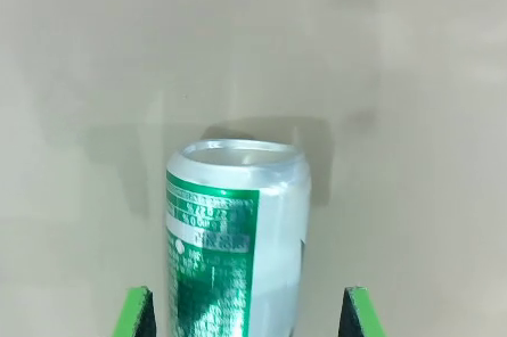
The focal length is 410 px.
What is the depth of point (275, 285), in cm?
13.6
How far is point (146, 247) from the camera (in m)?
0.179
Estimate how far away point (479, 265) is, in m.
0.199
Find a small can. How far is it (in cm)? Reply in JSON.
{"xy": [236, 192], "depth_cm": 12.3}
